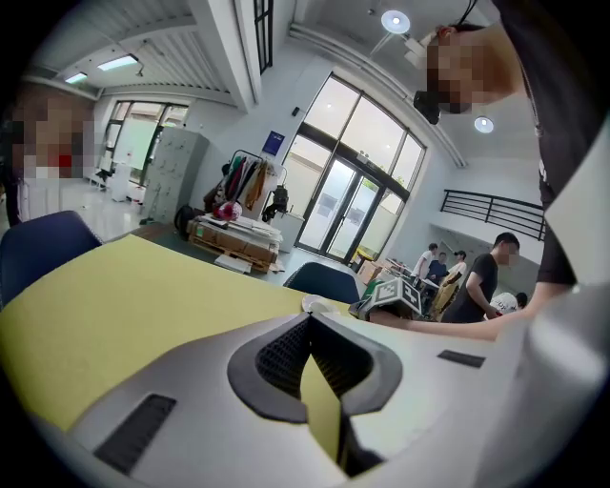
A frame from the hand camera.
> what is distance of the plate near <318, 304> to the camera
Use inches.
Roughly 20.0 inches.
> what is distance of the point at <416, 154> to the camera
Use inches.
Roughly 131.6 inches.
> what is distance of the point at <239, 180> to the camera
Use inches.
Roughly 84.3 inches.
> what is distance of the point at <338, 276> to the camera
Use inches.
Roughly 26.2 inches.
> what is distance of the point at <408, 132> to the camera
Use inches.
Roughly 119.5 inches.
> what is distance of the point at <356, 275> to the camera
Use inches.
Roughly 134.7 inches.
